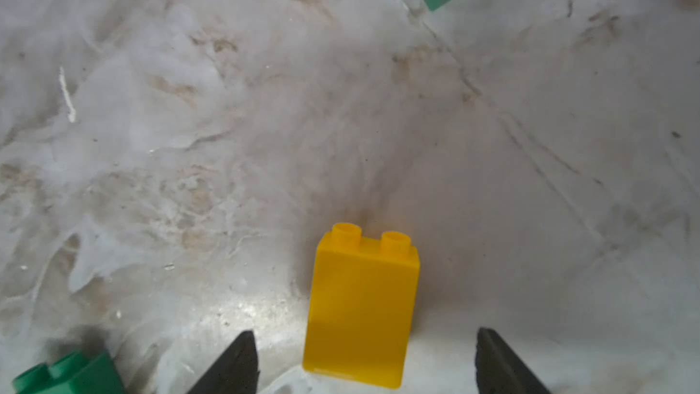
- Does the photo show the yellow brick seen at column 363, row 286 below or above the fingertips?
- above
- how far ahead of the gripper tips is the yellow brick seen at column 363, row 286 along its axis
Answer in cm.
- 1.0 cm
